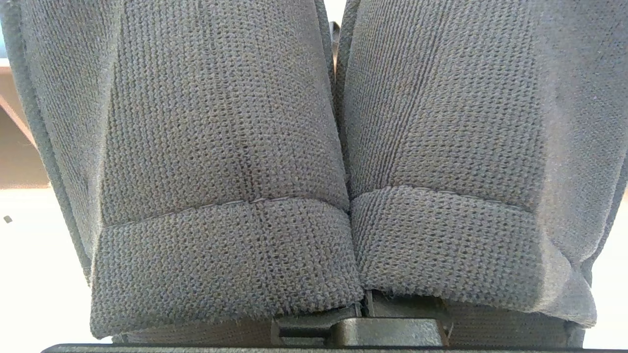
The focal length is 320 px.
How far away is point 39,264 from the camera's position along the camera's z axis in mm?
789

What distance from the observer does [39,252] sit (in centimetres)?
81.0

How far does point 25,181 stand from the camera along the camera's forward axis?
885mm

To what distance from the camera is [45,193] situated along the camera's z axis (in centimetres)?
89.3

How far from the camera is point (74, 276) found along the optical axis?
2.517 ft

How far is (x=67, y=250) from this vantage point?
81.4cm

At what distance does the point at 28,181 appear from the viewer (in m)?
0.884

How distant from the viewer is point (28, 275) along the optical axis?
0.768m

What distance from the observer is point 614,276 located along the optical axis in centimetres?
78.7
